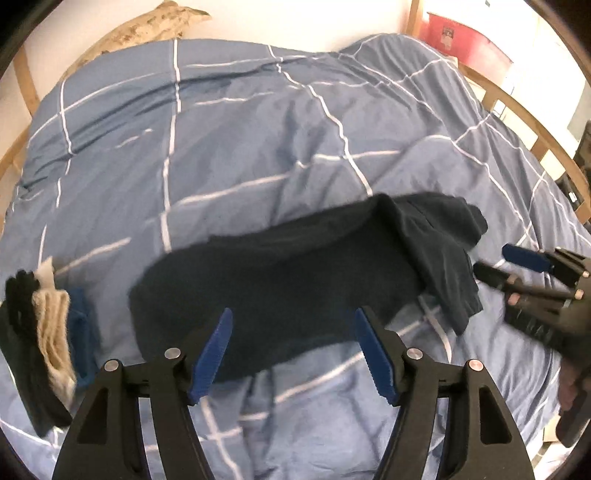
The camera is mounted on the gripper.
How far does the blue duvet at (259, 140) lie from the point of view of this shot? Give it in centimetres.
34.2 cm, roughly.
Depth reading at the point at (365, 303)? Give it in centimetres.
22.4 cm.
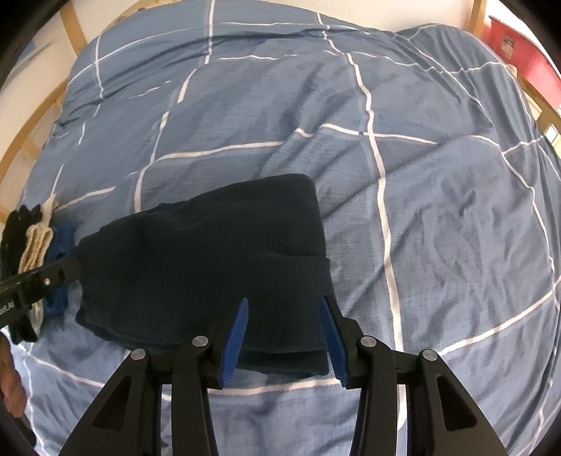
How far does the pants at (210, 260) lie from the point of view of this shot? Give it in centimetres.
14.9 cm, roughly.
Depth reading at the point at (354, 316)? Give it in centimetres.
17.5 cm.
